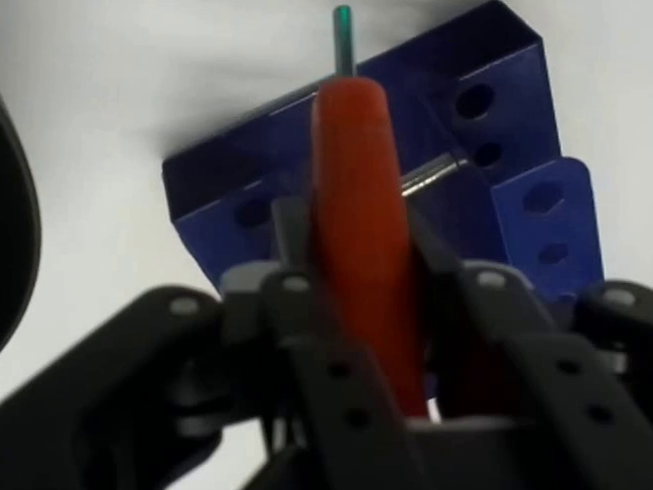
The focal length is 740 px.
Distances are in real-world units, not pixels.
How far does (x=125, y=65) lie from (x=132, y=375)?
150 mm

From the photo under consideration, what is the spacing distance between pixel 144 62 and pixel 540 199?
0.455 feet

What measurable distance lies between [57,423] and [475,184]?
17.4 cm

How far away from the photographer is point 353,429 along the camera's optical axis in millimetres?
88

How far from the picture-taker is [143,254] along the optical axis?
0.273 meters

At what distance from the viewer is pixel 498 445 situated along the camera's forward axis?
97 mm

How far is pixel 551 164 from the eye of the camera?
249 mm

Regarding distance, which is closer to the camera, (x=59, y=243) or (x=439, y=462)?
(x=439, y=462)

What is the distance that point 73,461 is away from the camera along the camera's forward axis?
8.6cm

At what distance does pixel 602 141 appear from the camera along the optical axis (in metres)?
0.297

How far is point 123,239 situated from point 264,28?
93 millimetres

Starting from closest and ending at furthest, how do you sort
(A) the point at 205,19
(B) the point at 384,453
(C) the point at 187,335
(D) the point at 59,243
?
(B) the point at 384,453
(C) the point at 187,335
(A) the point at 205,19
(D) the point at 59,243

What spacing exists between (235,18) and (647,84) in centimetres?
15.3

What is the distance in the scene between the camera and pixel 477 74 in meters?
0.231

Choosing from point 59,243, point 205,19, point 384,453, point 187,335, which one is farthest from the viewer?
point 59,243

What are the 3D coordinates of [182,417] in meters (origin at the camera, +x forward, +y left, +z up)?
(0.118, 0.023, -0.028)

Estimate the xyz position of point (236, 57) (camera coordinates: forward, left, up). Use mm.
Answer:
(236, 29, 60)

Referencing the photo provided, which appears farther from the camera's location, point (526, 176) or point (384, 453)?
point (526, 176)

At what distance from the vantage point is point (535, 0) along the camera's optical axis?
0.255 metres

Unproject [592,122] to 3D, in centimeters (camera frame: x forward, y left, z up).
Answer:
(29.0, -9.8, 4.6)

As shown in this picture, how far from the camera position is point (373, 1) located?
0.783 ft

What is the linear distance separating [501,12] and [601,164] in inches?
3.57

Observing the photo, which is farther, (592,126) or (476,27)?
(592,126)
